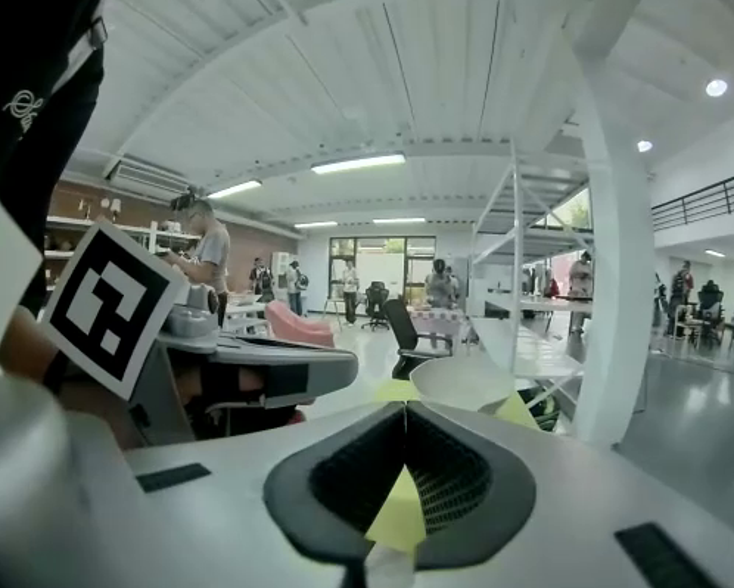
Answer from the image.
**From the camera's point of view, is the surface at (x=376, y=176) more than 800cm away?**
No

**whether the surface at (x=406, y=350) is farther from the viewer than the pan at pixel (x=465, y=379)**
Yes

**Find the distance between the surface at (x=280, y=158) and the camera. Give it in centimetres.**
304.7

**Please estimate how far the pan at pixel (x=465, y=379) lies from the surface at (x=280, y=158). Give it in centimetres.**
371.4

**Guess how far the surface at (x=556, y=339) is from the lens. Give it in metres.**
2.695

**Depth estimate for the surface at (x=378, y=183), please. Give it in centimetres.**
384.3

